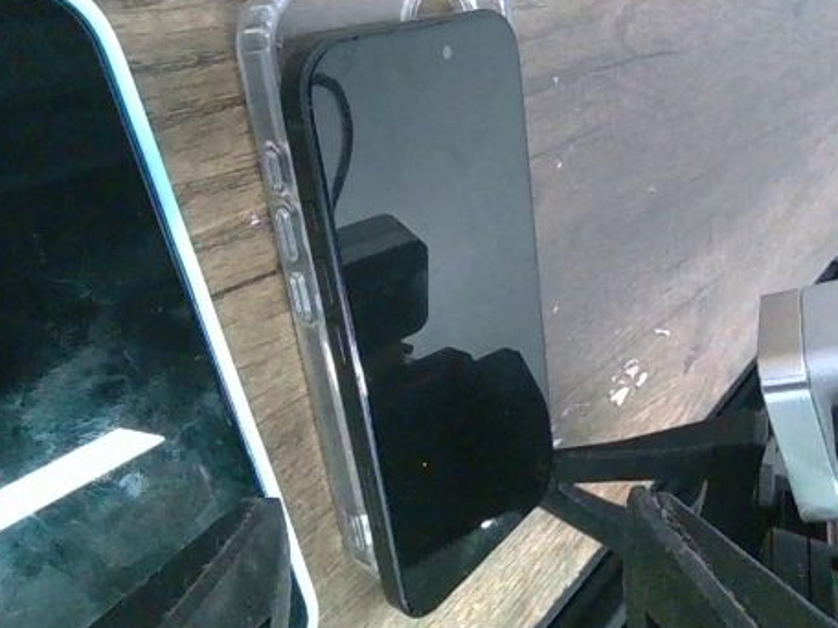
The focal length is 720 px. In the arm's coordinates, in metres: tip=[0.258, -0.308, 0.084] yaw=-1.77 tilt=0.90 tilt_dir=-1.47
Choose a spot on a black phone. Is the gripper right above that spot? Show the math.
Black phone: pixel (405, 122)
Going straight down, the gripper lands at: (198, 419)
Error right in the picture ≈ 0.051 m
Error up in the picture ≈ 0.054 m
Picture right, in the arm's axes = (cos(yaw), sin(yaw)) = (cos(-1.77), sin(-1.77)) = (-0.198, -0.980)
Picture up, in the arm's axes = (-sin(yaw), cos(yaw)) = (0.980, -0.198)
Move = error right × picture right + error up × picture up = 0.051 × (-0.198, -0.980) + 0.054 × (0.980, -0.198) = (0.043, -0.061) m
Goal = tip + move = (0.258, -0.308) + (0.043, -0.061) = (0.301, -0.369) m
Distance to move = √(0.043² + (-0.061)²) = 0.075 m
Lined up (within 0.02 m)? 0.075 ≥ 0.02, so no
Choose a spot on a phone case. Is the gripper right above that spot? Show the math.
Phone case: pixel (311, 4)
Going straight down, the gripper lands at: (198, 419)
Error right in the picture ≈ 0.036 m
Error up in the picture ≈ 0.079 m
Picture right, in the arm's axes = (cos(yaw), sin(yaw)) = (cos(-1.77), sin(-1.77)) = (-0.198, -0.980)
Picture up, in the arm's axes = (-sin(yaw), cos(yaw)) = (0.980, -0.198)
Move = error right × picture right + error up × picture up = 0.036 × (-0.198, -0.980) + 0.079 × (0.980, -0.198) = (0.070, -0.051) m
Goal = tip + move = (0.258, -0.308) + (0.070, -0.051) = (0.328, -0.359) m
Distance to move = √(0.070² + (-0.051)²) = 0.087 m
Lined up (within 0.02 m)? 0.087 ≥ 0.02, so no
